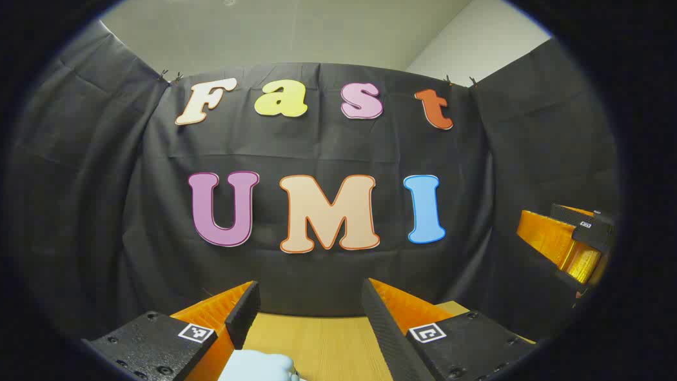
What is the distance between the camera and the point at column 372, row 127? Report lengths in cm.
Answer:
Its depth is about 76.7 centimetres.
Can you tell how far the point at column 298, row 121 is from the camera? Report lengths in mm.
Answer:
About 736 millimetres from the camera.
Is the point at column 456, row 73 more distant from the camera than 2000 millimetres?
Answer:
no
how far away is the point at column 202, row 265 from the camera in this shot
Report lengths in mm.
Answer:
The point at column 202, row 265 sits about 604 millimetres away.
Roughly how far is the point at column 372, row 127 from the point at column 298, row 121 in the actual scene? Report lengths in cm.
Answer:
Estimated: 29.0 centimetres.
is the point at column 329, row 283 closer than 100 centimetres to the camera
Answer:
yes
